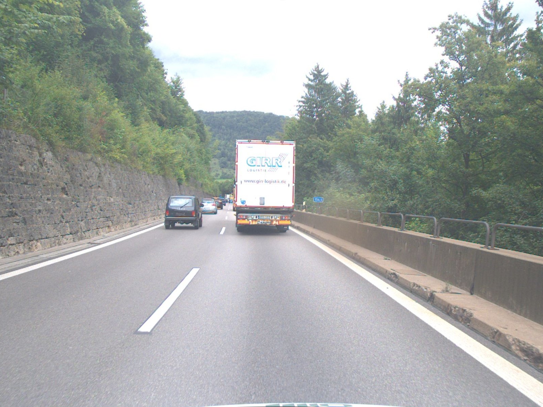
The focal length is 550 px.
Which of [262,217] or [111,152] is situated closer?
[262,217]

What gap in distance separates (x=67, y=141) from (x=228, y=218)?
23.2 metres

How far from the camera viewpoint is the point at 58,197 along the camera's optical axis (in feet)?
57.3

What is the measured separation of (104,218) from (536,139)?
54.3 feet

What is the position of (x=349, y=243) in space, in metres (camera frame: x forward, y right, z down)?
(18.07, 2.57, 1.26)

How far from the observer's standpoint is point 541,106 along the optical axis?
18224mm

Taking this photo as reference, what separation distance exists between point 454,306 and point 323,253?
8603mm

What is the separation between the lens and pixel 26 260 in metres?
13.1

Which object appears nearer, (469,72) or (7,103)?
(7,103)

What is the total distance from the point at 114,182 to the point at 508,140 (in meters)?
17.3

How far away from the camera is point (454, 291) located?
8594mm

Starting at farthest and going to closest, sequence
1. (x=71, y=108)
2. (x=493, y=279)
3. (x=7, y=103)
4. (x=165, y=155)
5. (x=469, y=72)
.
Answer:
(x=165, y=155) → (x=469, y=72) → (x=71, y=108) → (x=7, y=103) → (x=493, y=279)

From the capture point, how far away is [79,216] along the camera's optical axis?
19.2m

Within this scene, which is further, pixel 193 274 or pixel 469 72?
pixel 469 72

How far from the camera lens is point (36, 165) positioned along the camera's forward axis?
16318 mm

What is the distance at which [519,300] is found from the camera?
7.13 m

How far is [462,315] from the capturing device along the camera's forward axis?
725 centimetres

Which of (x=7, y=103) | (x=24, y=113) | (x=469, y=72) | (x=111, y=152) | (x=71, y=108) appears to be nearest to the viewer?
(x=7, y=103)

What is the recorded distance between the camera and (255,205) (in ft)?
75.1

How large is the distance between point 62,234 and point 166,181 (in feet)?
99.7

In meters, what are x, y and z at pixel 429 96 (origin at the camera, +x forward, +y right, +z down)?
(24.78, 7.18, -4.64)

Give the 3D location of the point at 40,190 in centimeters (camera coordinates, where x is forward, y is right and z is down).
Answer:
(1613, -675, -37)

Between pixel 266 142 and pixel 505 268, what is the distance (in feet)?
52.7
